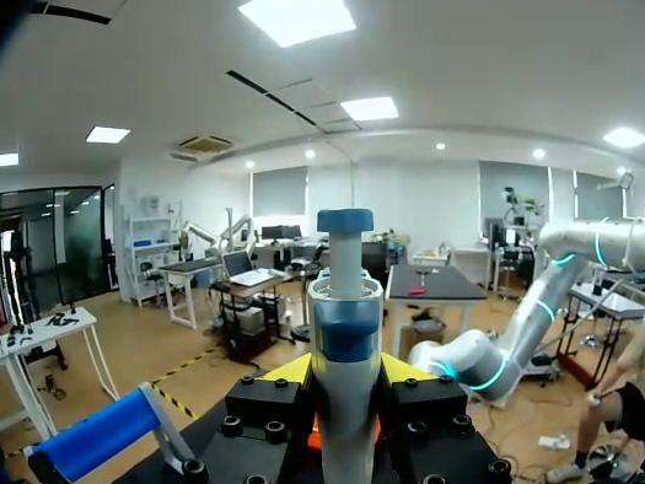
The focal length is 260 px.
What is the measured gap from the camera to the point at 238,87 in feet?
7.17

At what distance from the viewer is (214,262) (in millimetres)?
3363

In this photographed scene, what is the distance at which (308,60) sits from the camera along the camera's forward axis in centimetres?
181.9

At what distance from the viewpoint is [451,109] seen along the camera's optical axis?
257.3 centimetres

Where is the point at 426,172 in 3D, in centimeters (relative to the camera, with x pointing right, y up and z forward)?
(200.8, 138.4, 469.1)

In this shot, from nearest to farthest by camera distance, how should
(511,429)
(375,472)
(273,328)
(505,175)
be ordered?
(375,472)
(511,429)
(273,328)
(505,175)

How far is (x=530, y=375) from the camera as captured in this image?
1480 mm

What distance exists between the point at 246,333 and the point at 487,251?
4.22 metres

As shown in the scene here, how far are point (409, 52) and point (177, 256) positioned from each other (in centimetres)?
486.0

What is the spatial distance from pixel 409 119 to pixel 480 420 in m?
3.41

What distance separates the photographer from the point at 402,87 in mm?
2230

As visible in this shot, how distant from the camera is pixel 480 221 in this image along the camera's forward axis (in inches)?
172.21

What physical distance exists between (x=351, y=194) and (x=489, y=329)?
370.9cm

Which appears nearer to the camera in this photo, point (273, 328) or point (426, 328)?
point (426, 328)

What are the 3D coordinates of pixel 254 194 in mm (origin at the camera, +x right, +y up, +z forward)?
(-1652, 1158, 6163)

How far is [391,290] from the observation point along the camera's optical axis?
182.9cm

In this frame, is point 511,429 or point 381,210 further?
point 381,210

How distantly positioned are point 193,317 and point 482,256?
16.032 ft

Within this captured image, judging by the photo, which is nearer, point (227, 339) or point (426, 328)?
point (426, 328)

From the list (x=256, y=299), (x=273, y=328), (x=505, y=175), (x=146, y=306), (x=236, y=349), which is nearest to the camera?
(x=236, y=349)

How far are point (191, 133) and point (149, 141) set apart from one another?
0.76m

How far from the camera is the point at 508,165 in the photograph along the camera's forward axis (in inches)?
160.35

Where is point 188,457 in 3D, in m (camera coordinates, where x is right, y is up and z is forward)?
(-0.256, -0.378, 0.301)
